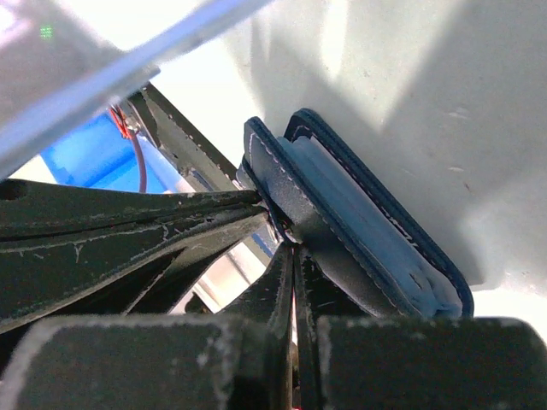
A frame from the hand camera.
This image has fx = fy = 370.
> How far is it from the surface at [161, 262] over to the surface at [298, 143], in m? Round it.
0.06
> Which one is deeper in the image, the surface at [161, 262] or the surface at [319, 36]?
surface at [161, 262]
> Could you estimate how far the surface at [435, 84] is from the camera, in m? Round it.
0.06
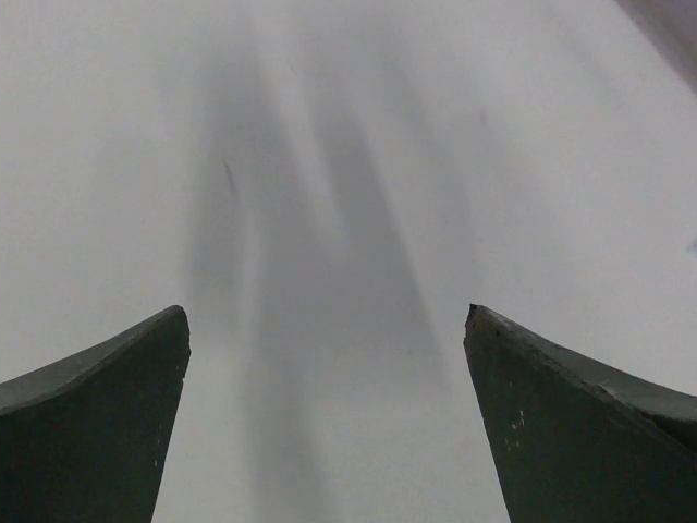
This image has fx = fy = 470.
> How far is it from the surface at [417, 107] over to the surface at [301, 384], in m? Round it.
0.17
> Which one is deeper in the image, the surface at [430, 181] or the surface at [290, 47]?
surface at [290, 47]
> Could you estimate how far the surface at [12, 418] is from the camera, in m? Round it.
0.06
